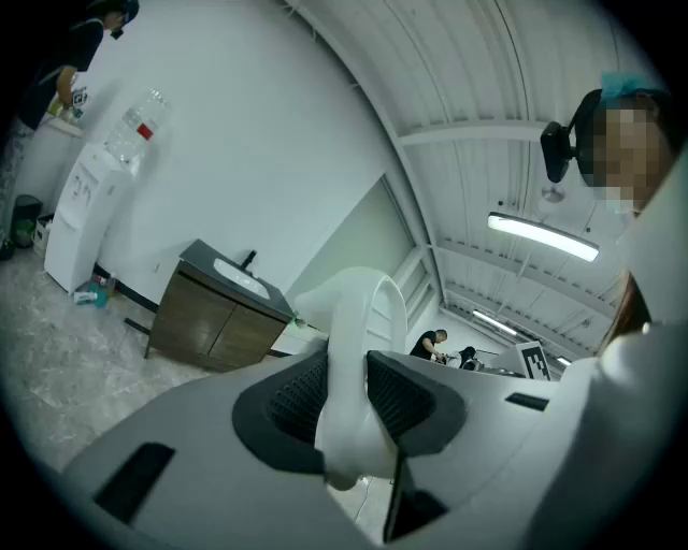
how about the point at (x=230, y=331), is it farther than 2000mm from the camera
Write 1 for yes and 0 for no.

0

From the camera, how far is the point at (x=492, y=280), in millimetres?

~2433mm

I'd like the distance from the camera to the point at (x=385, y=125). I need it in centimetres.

~127.4cm

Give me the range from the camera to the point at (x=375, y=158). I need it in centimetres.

~149.7cm

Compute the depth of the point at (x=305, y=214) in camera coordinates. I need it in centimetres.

~131.9cm

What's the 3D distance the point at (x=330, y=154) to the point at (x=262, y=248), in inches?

~39.3in

